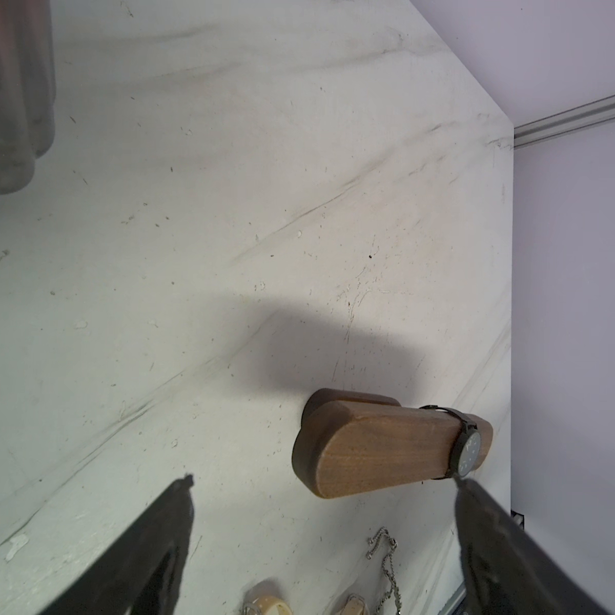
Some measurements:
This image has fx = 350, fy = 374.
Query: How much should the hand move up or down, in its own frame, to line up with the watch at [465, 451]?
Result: Down by 0.147 m.
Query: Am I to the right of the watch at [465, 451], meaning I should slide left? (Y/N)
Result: N
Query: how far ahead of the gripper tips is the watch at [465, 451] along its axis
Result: Roughly 0.144 m.
